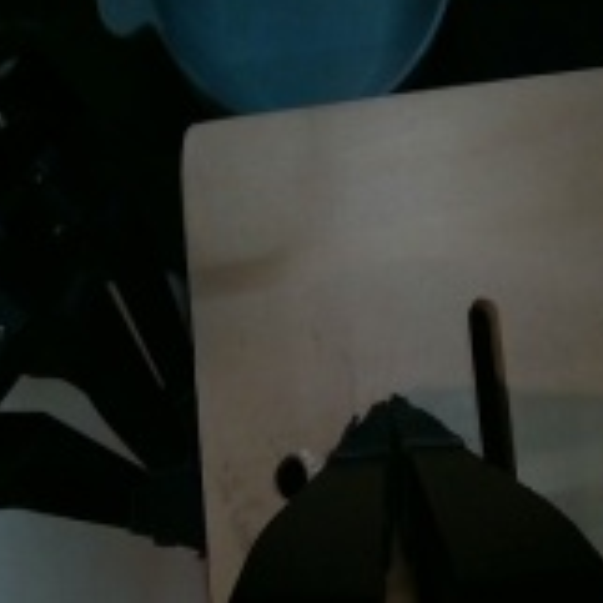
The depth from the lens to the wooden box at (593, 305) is 5.5 inches.
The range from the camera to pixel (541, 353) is 5.4 inches.
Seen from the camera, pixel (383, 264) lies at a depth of 5.7 inches.
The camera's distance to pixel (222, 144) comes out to 6.1 inches.
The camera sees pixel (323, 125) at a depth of 6.0 inches.
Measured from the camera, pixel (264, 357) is 5.7 inches away.
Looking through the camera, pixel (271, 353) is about 5.7 inches away.
